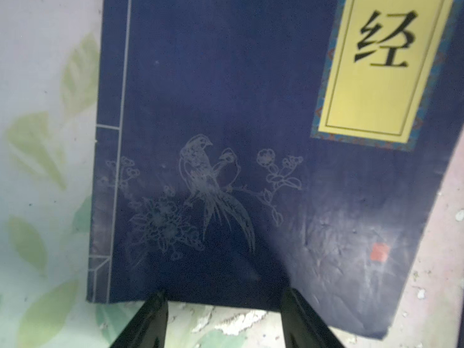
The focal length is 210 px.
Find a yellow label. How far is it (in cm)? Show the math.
Pixel: (398, 3)
Edges: (337, 38), (433, 59)
Span in the image = √((433 - 337)² + (59 - 38)²) = 98 px
Real span ≈ 3.7 cm
Depth = focal length · real span / span in the image = 210 · 3.7 / 98 = 7.9 cm
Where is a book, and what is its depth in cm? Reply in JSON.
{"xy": [270, 169], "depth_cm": 9.2}
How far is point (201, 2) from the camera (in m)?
0.083
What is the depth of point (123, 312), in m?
0.099
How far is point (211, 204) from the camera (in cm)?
9.5
